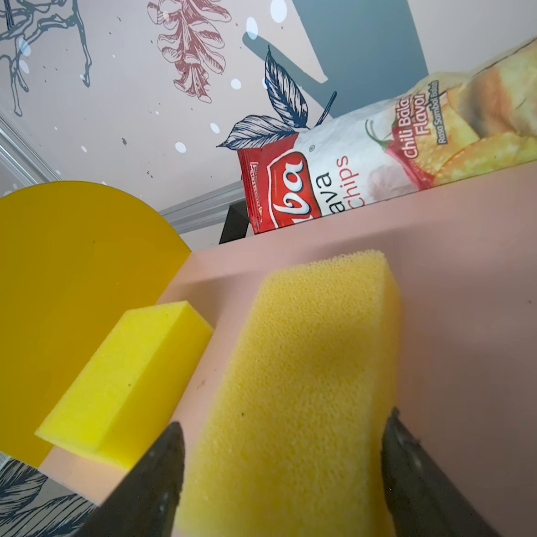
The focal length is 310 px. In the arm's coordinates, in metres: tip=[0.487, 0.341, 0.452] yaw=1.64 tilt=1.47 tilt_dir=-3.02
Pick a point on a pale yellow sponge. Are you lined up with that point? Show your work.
Pale yellow sponge: pixel (283, 473)
Going straight down, the gripper lands at: (294, 449)
Gap right in the image ≈ -0.004 m
Gap up in the image ≈ -0.006 m
Image right, in the arm's axes = (cos(yaw), sin(yaw)) = (cos(1.64), sin(1.64)) = (-0.069, 0.998)
Image up, in the arm's axes = (-sin(yaw), cos(yaw)) = (-0.998, -0.069)
Move = gap right × image right + gap up × image up = -0.004 × (-0.069, 0.998) + (-0.006) × (-0.998, -0.069) = (0.006, -0.004) m
New position = tip + move = (0.487, 0.341) + (0.006, -0.004) = (0.493, 0.337) m
Distance to move = √(0.006² + (-0.004)²) = 0.007 m
Lined up (within 0.02 m)? 0.007 < 0.02, so yes
